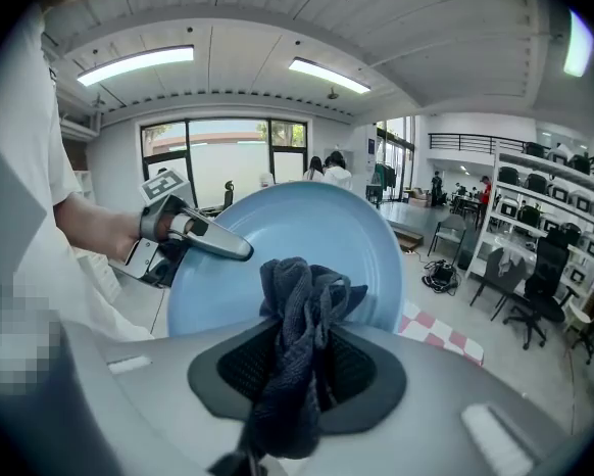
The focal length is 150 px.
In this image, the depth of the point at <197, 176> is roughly 268 centimetres.
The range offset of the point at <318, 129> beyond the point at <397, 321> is 311 centimetres.
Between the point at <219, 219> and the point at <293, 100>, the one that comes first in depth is the point at <219, 219>.
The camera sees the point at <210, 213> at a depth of 249 centimetres.
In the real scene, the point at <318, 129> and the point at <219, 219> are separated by 397 centimetres, point to point.
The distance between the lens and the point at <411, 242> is 248 centimetres.
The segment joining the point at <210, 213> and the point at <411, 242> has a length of 369 centimetres.
